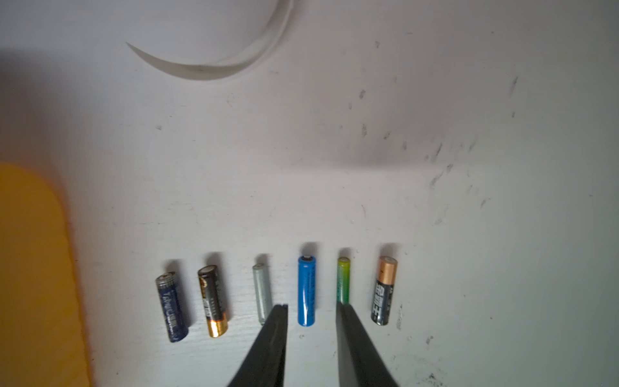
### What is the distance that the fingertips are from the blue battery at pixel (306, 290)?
0.070 metres

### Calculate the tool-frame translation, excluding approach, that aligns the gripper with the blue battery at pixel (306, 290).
left: 0.003 metres, down: 0.046 metres

